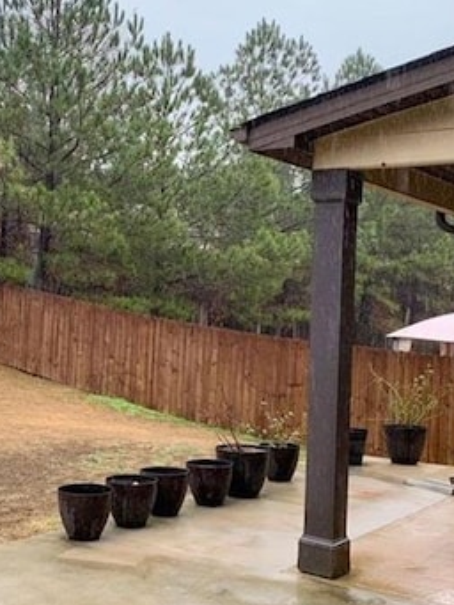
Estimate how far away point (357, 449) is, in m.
7.867
